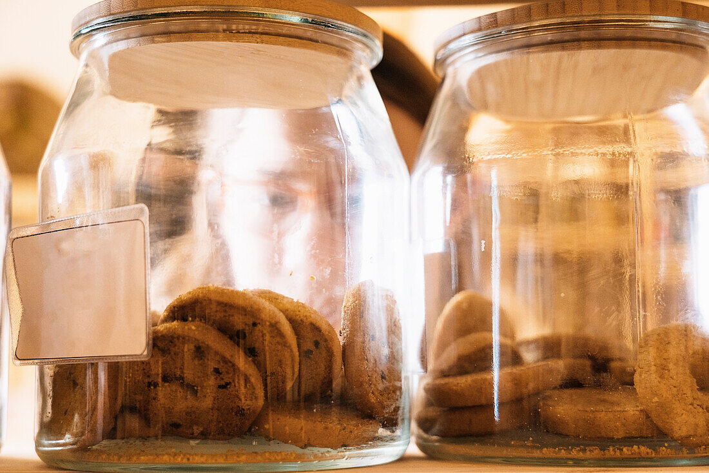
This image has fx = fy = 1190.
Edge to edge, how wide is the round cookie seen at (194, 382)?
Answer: 0.060m.
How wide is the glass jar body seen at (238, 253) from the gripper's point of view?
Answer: 0.168m.
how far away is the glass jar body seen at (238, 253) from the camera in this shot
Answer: 0.538m.
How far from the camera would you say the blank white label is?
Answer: 0.535m.
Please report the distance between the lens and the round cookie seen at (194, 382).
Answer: 0.509m.
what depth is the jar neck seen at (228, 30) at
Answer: 0.555m.
